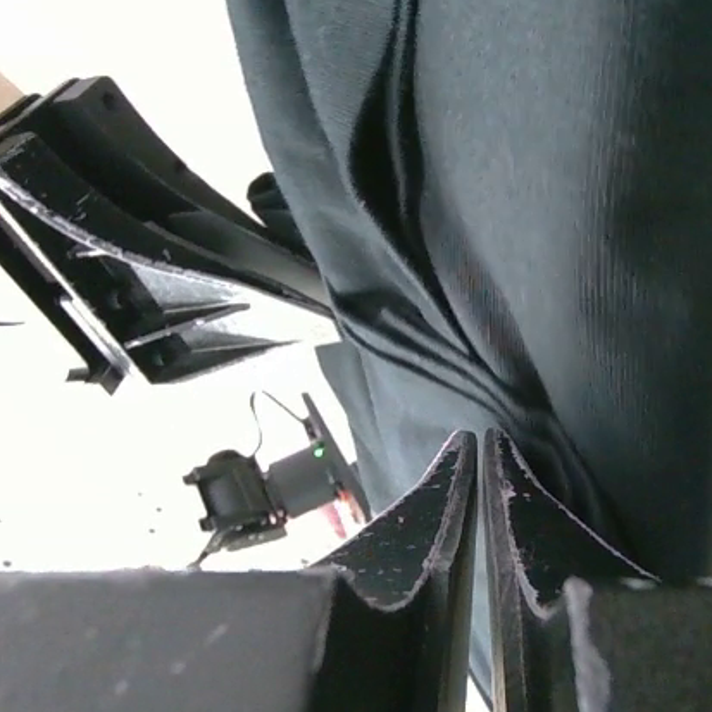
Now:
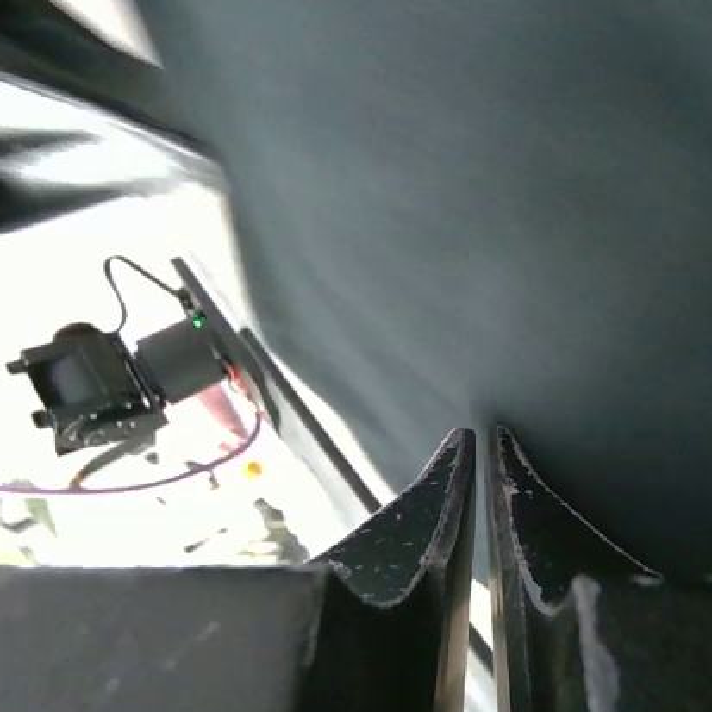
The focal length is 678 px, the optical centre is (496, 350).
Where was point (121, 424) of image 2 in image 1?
[252, 537]
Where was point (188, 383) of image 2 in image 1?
[306, 502]
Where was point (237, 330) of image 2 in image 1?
[349, 462]
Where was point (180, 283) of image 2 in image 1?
[306, 414]
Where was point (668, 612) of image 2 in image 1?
on the gripper
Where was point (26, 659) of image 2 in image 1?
on the gripper
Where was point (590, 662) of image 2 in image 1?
on the gripper
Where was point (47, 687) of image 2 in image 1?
on the gripper
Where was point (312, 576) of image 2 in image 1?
on the gripper
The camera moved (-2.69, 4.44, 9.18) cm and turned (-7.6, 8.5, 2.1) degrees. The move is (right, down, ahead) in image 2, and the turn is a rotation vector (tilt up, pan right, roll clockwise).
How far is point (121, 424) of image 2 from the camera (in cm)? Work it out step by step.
In image 1: (252, 537)
Lens distortion: small
With the camera's turn undone = (252, 537) rotated by (7.6, -8.5, -2.1) degrees = (146, 463)
Parallax in y = 463 − 424 = 39 px
Pixels from centre = 463 − 350 = 113 px
Depth = (focal length × move down − pixels from centre × move ahead) ÷ parallax = (678 × 4.44 − 113 × 9.18) ÷ 39 = (3010.32 − 1037.34) ÷ 39 = 1972.98 ÷ 39 = 50.6 cm
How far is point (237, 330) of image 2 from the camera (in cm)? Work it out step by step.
In image 1: (349, 462)
Lens distortion: small
With the camera's turn undone = (349, 462) rotated by (7.6, -8.5, -2.1) degrees = (245, 381)
Parallax in y = 381 − 330 = 51 px
Pixels from centre = 381 − 350 = 31 px
Depth = (focal length × move down − pixels from centre × move ahead) ÷ parallax = (678 × 4.44 − 31 × 9.18) ÷ 51 = (3010.32 − 284.58) ÷ 51 = 2725.74 ÷ 51 = 53.4 cm
